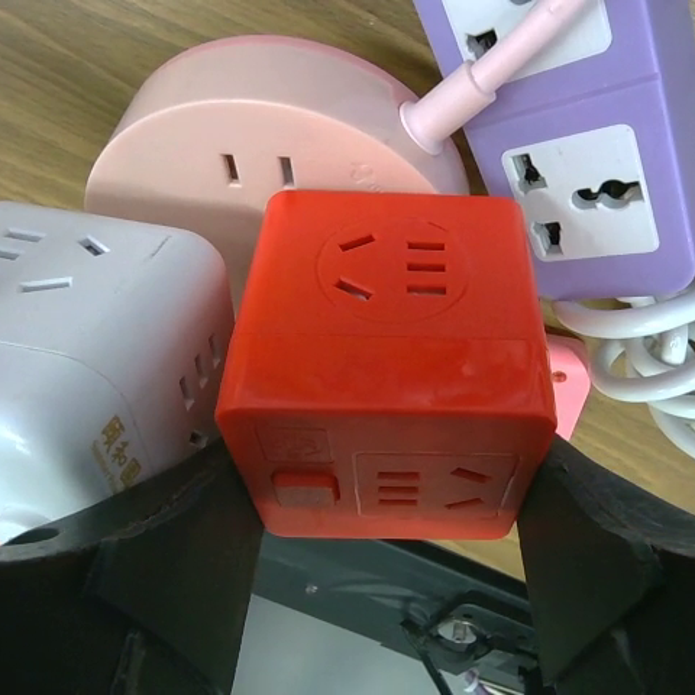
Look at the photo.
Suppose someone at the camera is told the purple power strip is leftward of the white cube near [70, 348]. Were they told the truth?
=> no
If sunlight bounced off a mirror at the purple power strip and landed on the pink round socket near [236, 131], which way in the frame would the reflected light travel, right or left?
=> left
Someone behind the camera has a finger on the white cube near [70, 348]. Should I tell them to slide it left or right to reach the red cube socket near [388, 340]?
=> right
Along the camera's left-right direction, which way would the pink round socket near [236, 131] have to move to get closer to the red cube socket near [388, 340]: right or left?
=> right
